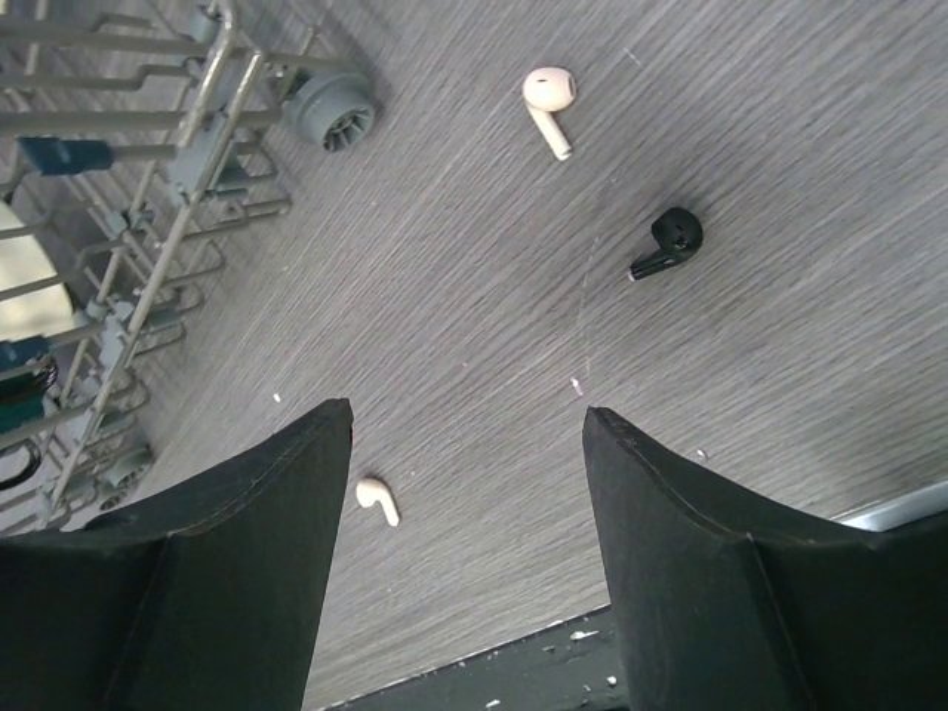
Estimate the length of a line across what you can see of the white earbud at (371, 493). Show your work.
True size ≈ 2.7 cm
Opposite edges: (357, 484), (398, 511)
Size in pixels = √((398 - 357)² + (511 - 484)²) = 49 px
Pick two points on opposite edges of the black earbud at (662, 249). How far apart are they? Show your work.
True size ≈ 3.1 cm
Opposite edges: (633, 279), (696, 216)
Size in pixels = √((696 - 633)² + (279 - 216)²) = 89 px
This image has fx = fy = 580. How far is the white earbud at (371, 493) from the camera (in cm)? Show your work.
Distance from the camera = focal length · true size / size in pixels = 580 · 2.7 / 49 = 32.0 cm
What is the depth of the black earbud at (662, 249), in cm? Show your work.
Distance from the camera = focal length · true size / size in pixels = 580 · 3.1 / 89 = 20.2 cm
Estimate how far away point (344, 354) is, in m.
0.301
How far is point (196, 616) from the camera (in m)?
0.070
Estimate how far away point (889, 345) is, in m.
0.188
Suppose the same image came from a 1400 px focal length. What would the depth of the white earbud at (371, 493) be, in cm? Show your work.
Distance from the camera = focal length · true size / size in pixels = 1400 · 2.7 / 49 = 77.1 cm
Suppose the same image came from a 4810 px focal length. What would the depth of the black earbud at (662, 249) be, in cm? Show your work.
Distance from the camera = focal length · true size / size in pixels = 4810 · 3.1 / 89 = 167.5 cm
